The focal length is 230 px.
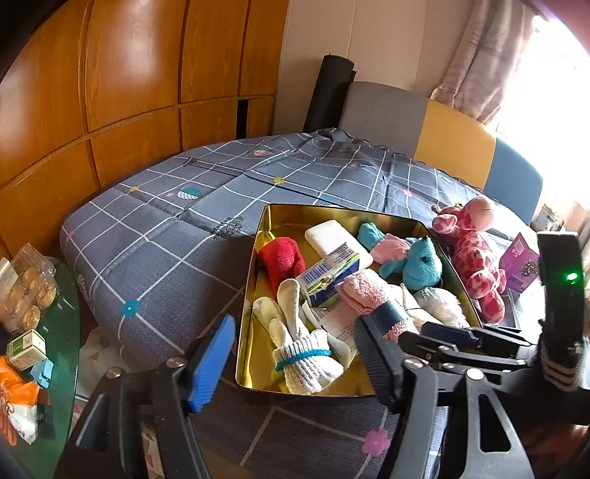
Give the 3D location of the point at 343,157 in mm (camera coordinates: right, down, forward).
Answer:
(172, -336, 701)

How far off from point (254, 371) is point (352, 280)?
0.444ft

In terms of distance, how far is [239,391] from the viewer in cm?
18.3

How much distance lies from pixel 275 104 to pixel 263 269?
4.344ft

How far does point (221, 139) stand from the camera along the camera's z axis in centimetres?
95.0

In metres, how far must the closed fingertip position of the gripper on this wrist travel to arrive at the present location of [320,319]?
0.105

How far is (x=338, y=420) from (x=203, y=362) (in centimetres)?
16.5

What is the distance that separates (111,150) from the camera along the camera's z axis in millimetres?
478

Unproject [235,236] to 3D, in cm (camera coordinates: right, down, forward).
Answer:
(-9.2, -3.3, 35.4)

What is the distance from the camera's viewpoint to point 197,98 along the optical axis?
69.2cm

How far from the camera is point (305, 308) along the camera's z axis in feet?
0.738

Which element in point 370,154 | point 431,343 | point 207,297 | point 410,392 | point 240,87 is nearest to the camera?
point 410,392

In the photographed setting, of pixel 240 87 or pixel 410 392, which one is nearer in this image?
pixel 410 392

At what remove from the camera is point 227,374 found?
19.3 centimetres

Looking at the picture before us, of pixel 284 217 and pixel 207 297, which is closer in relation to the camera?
pixel 207 297

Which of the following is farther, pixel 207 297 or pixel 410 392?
pixel 207 297

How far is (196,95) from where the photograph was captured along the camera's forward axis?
67.9 centimetres

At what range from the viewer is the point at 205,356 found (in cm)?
7.9

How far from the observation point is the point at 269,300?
235mm

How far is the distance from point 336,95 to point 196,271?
1083mm

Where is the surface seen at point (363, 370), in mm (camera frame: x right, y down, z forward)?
(74, 119, 209)

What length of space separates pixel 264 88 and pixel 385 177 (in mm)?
936

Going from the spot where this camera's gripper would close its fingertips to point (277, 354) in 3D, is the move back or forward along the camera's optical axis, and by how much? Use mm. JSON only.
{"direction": "forward", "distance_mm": 46}

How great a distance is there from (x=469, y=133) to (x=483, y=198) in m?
0.689

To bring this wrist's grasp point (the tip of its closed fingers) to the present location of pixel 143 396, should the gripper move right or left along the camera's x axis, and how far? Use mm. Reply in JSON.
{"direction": "left", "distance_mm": 54}

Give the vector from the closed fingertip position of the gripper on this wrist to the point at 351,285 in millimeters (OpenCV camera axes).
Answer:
(59, -6, 92)

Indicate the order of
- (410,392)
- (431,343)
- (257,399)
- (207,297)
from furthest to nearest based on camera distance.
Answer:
1. (207,297)
2. (257,399)
3. (431,343)
4. (410,392)
